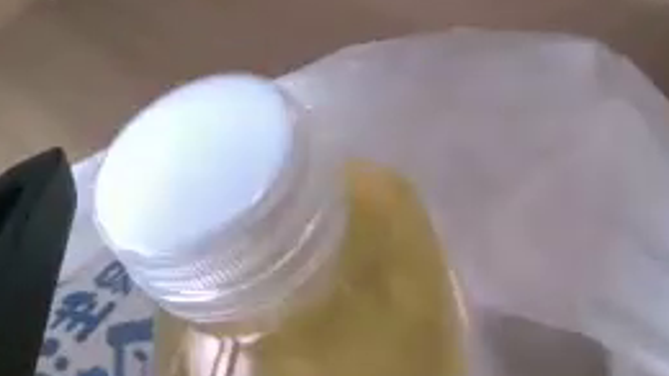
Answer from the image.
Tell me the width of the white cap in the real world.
3.7 centimeters
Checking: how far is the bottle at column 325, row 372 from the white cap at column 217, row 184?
4.1 centimeters
